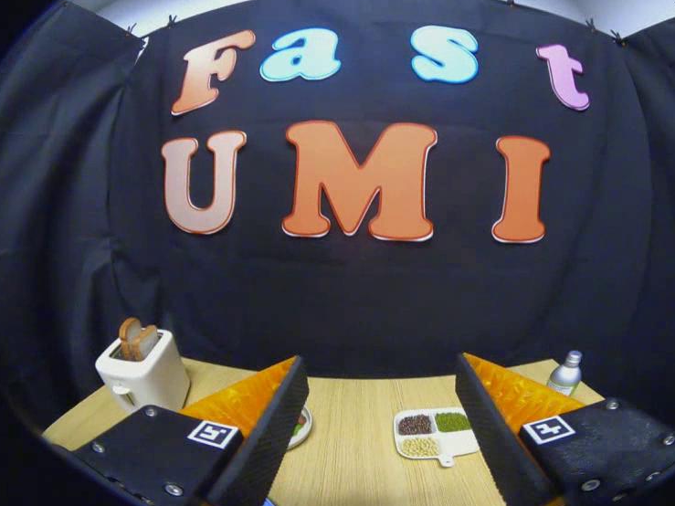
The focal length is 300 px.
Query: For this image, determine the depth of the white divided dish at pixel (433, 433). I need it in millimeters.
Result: 427 mm.
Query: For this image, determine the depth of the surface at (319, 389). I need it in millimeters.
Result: 632 mm.
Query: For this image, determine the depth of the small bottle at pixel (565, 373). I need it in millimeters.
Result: 337 mm.
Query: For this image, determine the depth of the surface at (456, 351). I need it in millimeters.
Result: 720 mm.
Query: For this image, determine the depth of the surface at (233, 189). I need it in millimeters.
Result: 725 mm.
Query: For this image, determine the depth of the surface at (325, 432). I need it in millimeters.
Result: 469 mm.
